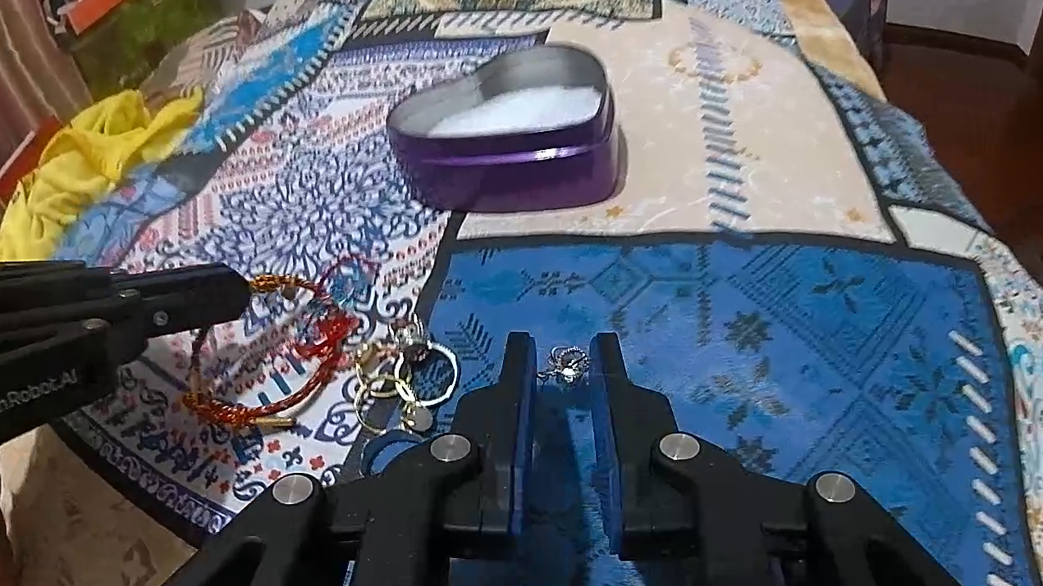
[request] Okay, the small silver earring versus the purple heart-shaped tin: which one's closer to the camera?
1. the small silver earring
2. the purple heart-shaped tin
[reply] 1
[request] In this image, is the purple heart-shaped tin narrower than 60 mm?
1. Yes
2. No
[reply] 2
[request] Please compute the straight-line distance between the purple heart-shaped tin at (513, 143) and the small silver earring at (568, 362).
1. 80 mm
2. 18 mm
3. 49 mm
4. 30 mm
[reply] 1
